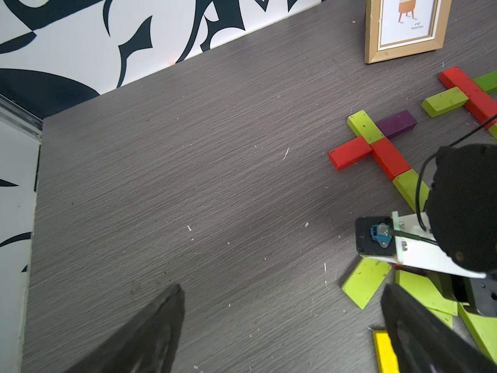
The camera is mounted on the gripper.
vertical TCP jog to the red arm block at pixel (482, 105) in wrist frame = 4 centimetres up.
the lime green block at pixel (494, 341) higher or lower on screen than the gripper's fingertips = Lower.
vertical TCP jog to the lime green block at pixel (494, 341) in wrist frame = 15 centimetres down.
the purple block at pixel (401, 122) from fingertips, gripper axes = 19 centimetres to the right / 1 centimetre up / 27 centimetres forward.
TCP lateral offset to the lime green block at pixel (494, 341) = 22 centimetres to the right.
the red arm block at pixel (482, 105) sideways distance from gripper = 32 centimetres to the right.
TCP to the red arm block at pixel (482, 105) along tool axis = 28 centimetres.
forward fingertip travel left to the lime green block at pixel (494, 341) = 6 centimetres.
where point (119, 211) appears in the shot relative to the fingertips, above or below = Above.
